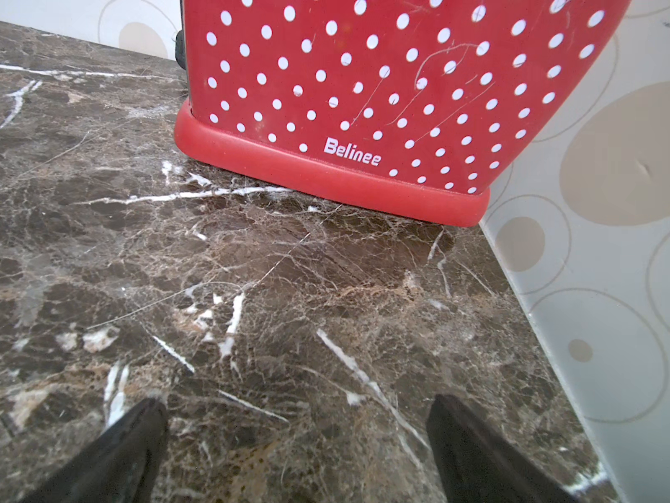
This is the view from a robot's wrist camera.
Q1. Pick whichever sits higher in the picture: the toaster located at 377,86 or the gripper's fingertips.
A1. The toaster located at 377,86.

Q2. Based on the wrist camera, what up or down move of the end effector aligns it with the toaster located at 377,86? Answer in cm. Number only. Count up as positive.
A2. 9.4

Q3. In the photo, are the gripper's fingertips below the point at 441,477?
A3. No.

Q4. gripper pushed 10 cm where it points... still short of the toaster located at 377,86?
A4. Yes.

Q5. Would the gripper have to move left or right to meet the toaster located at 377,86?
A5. right

